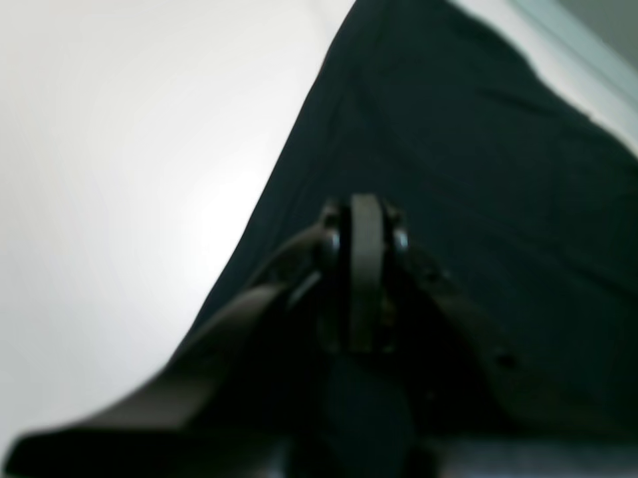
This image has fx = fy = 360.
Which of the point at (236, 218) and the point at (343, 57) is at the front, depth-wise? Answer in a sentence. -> The closer one is the point at (236, 218).
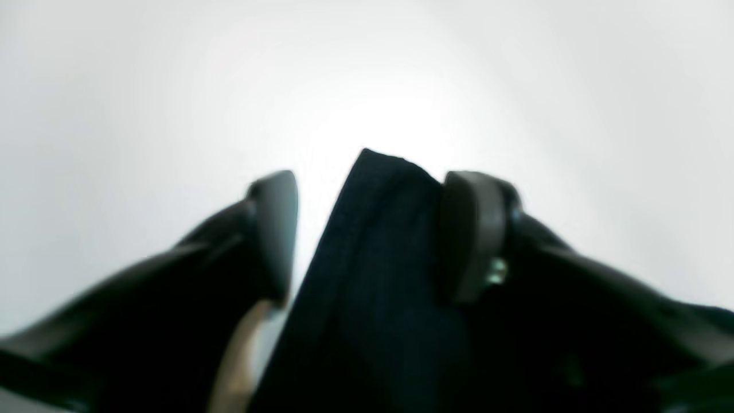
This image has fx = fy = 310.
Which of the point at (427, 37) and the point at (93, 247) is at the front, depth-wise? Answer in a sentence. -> The closer one is the point at (93, 247).
